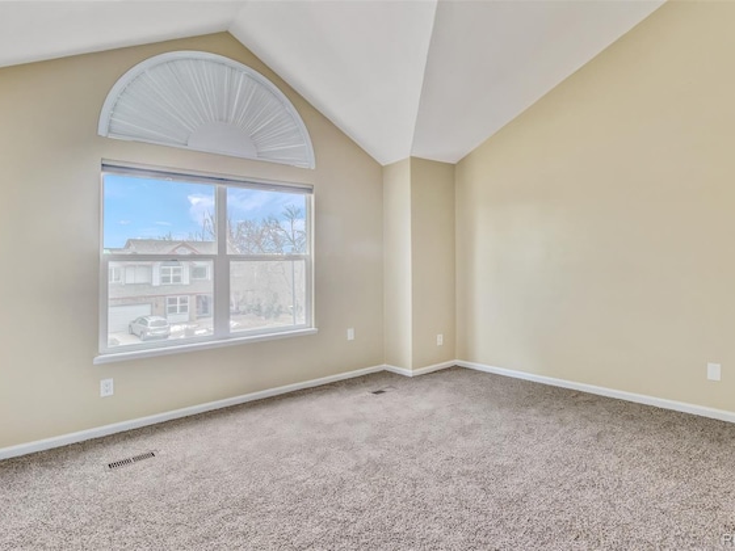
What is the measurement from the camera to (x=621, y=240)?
3.32 m

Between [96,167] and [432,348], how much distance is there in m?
3.36

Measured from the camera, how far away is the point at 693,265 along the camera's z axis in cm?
293

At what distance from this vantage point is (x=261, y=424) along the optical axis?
10.0ft

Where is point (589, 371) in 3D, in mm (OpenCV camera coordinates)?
(1968, 853, 3545)

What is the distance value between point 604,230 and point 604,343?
0.97m

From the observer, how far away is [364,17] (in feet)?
9.56

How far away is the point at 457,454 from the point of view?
2462 millimetres

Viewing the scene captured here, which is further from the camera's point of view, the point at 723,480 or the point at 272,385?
the point at 272,385

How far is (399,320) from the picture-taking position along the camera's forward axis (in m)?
4.38

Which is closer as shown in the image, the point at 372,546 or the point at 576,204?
the point at 372,546

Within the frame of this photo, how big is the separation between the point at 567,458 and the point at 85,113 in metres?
3.81

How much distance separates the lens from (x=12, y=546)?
1.79 m

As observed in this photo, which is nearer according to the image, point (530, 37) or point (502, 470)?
point (502, 470)

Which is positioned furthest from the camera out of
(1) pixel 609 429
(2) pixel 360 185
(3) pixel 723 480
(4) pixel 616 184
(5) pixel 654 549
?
(2) pixel 360 185

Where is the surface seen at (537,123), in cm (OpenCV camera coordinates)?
(163, -144, 386)

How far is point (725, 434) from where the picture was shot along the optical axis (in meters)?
2.58

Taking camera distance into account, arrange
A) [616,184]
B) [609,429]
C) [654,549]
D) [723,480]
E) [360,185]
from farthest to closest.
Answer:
1. [360,185]
2. [616,184]
3. [609,429]
4. [723,480]
5. [654,549]

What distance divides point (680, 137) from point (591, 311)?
1509 millimetres

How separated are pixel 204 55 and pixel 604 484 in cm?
401

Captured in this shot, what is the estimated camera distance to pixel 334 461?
8.01 ft

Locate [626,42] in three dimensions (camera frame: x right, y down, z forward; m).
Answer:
(2.10, -1.88, 3.23)

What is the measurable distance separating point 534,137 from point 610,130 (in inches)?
27.3
